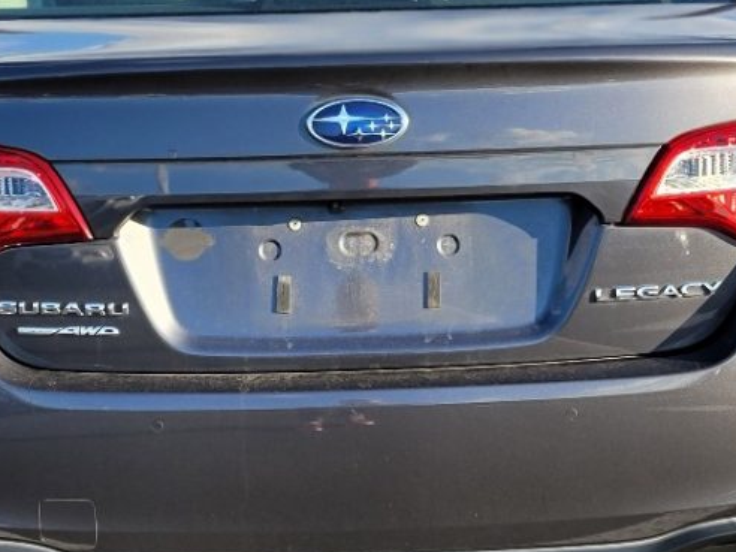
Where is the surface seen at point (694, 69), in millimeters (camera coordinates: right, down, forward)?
(508, -321, 2629)

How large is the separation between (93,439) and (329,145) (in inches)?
22.2

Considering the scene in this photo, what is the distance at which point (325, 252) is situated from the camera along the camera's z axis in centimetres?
258

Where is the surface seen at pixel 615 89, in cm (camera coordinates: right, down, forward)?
(38, -29, 260)

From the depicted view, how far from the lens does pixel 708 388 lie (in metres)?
2.60

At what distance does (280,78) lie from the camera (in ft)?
8.46

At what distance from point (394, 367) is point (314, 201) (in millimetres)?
278

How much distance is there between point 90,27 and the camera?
2.87 m

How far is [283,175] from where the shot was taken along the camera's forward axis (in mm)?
2547

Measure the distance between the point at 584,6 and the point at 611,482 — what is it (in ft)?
2.82

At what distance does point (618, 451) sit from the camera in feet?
8.45

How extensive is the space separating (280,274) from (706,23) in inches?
33.5

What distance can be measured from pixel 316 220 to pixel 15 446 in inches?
22.3

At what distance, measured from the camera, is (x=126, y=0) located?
3145mm

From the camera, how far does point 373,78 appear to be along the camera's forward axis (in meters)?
2.58

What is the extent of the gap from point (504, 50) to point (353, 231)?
0.37 metres

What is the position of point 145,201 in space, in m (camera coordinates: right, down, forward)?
(-0.33, -0.11, 2.56)

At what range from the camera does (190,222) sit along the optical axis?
102 inches
